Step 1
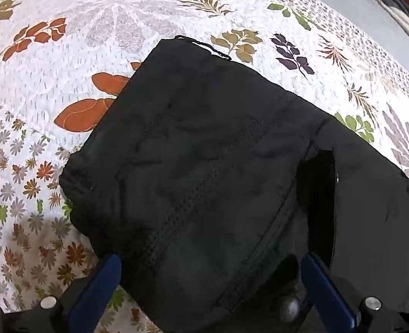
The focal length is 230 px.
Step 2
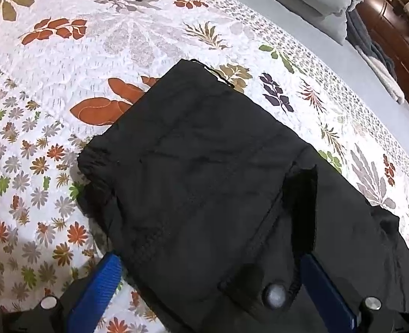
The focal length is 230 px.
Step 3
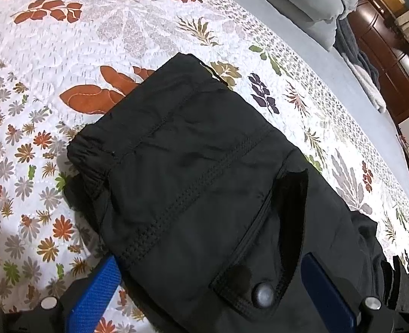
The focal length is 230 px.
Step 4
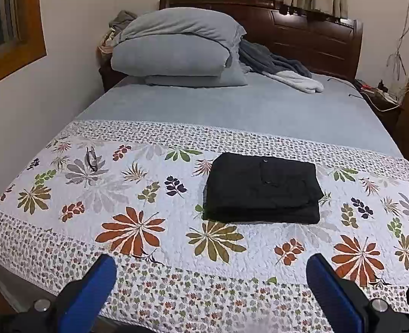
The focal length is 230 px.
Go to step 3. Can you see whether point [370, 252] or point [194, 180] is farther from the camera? point [370, 252]
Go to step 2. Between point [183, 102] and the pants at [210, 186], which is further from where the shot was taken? point [183, 102]
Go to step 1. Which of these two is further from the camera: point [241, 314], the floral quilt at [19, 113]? floral quilt at [19, 113]
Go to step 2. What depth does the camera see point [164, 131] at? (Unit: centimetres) 15.2
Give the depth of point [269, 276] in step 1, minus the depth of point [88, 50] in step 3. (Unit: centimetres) -7.7
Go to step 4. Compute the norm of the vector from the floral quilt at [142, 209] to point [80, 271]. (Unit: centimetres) 25.2
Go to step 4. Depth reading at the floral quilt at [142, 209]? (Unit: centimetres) 64.6
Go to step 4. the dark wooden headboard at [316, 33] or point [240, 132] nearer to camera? point [240, 132]
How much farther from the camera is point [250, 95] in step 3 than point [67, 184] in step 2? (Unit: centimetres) 18.7
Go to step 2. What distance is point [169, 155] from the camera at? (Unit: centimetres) 14.3
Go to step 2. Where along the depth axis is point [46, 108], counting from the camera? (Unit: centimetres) 15.9
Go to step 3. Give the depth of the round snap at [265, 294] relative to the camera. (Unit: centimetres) 12.9
